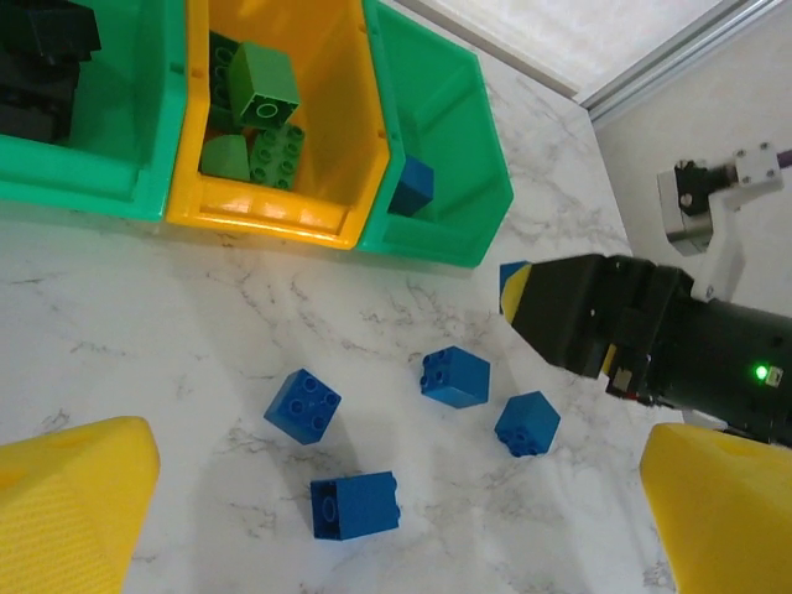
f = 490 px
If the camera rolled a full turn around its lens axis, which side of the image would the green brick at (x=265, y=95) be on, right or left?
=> left
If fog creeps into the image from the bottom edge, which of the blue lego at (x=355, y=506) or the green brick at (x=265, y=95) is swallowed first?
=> the blue lego
